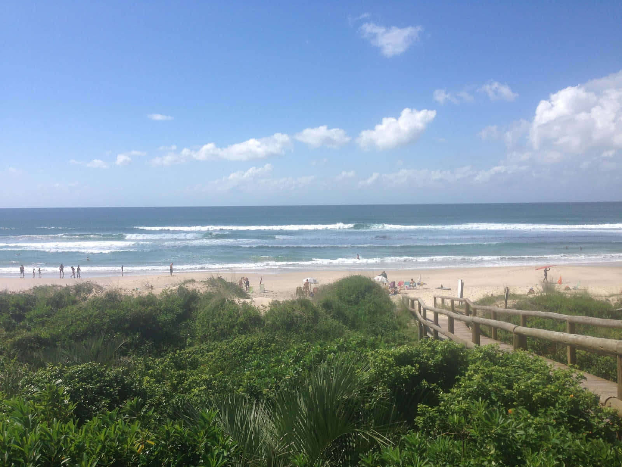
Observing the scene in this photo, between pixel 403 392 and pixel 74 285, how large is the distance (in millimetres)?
13626

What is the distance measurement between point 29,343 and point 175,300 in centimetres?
362

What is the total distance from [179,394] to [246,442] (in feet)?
6.83

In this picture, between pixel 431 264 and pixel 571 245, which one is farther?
pixel 571 245

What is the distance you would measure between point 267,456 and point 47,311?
9.65m

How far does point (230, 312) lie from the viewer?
10102 millimetres

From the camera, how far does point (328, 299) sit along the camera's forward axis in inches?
482

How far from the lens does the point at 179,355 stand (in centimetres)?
715

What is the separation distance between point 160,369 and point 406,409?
13.2ft

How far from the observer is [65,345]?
7875 mm

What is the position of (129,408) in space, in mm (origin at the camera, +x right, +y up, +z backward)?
(-1709, -1650, -3883)

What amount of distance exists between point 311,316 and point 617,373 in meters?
7.32

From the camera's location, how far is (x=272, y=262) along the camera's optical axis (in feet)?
116

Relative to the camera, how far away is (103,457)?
2402 millimetres

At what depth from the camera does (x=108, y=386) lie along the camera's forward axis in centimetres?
467

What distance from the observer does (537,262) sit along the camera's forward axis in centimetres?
3281

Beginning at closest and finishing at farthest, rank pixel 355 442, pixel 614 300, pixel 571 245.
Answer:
pixel 355 442 < pixel 614 300 < pixel 571 245

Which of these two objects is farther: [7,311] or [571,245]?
[571,245]

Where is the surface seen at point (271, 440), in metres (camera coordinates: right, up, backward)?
(-0.30, -1.54, -3.07)

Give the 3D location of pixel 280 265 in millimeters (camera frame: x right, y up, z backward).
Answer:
(-2541, -2638, -34312)

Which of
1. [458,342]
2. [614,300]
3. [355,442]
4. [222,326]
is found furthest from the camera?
[614,300]

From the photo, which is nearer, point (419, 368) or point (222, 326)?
point (419, 368)

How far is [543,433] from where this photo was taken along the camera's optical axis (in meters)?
2.46
